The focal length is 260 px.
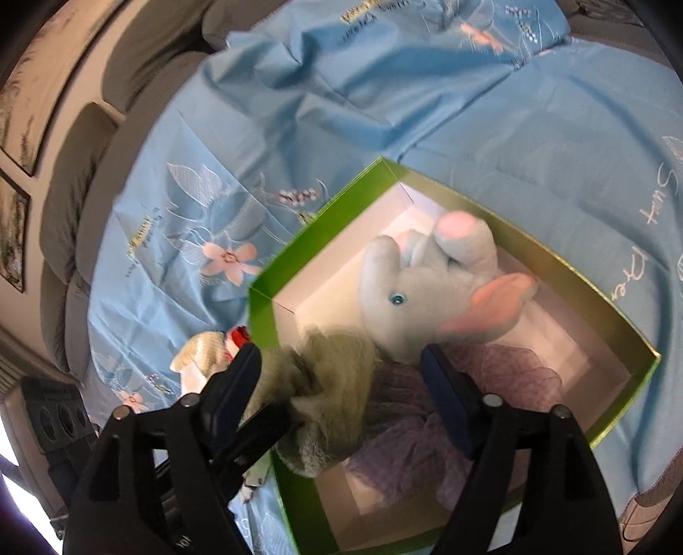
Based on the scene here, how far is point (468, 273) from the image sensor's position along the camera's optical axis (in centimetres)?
14.4

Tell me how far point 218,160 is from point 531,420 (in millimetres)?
387

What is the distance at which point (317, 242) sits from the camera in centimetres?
27.3

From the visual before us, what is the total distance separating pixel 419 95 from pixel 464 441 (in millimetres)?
410

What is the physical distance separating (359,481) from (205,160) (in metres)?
0.398

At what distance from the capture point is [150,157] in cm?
30.4

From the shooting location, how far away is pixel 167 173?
30.3 centimetres

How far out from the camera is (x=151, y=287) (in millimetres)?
371

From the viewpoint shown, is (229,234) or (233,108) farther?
(229,234)

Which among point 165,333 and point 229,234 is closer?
point 229,234

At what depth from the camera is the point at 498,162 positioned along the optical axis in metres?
0.218

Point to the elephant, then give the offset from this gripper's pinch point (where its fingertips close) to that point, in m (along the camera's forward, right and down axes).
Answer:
[427,278], offset (0.018, 0.048, -0.037)

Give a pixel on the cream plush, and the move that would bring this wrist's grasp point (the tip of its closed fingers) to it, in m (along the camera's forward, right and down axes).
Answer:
[201,346], offset (0.275, -0.252, 0.081)

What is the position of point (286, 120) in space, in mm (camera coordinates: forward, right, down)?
(307, -78, -219)

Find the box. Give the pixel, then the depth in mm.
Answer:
(265, 308), 271 mm

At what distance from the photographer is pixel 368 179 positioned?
0.815 feet

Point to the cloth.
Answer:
[337,363]

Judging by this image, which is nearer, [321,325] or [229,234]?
[321,325]

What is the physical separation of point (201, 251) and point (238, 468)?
332 mm

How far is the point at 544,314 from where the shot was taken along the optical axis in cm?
13.7

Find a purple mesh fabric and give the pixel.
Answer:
(491,384)

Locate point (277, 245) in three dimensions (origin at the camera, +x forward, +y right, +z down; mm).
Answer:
(382, -98, -51)
